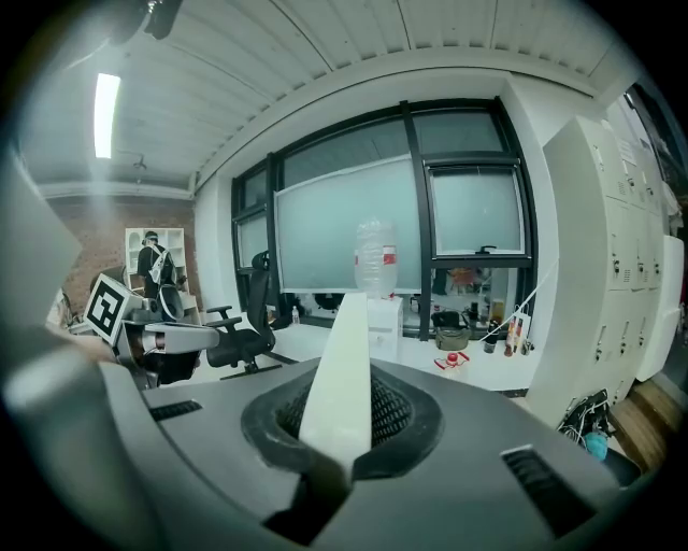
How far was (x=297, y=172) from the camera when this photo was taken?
1.780 meters

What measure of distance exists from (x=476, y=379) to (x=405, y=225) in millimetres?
1261

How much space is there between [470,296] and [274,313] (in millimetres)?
2242

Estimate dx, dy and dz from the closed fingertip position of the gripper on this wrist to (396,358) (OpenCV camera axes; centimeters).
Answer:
(28.7, 40.9, 73.7)

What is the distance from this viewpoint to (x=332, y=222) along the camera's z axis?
1.596m

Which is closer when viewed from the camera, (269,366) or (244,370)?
(244,370)

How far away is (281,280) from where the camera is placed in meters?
1.971

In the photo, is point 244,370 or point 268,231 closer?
point 244,370

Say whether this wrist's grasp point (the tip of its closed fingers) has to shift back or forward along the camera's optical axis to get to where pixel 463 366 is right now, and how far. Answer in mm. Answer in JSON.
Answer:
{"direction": "forward", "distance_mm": 710}

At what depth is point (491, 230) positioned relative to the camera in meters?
1.030

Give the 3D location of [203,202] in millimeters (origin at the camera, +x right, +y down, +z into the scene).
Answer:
(-2532, -1323, 2159)

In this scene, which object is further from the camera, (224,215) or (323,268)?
(224,215)

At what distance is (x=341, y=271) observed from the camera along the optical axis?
1632mm

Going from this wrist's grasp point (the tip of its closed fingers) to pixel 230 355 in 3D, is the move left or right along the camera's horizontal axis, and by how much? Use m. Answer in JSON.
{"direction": "left", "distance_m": 0.837}

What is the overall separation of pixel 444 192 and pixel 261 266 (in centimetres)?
167.3

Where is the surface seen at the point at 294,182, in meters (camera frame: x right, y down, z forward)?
(-0.666, -1.200, 1.816)

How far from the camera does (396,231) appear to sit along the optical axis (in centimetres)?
87.4

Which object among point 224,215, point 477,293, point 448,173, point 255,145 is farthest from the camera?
point 224,215

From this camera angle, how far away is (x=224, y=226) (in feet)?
6.897

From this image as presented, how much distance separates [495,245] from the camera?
1033 millimetres

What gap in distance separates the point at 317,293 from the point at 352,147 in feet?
5.395

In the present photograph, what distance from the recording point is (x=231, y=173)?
201.8cm

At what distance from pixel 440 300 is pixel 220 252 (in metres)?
2.936

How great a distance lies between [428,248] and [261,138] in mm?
2227

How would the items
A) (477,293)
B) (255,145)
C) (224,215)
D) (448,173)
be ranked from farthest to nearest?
(224,215)
(255,145)
(477,293)
(448,173)

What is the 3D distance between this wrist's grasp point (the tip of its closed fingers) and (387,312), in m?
0.763

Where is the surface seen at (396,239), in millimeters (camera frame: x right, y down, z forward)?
(280, -217, 886)
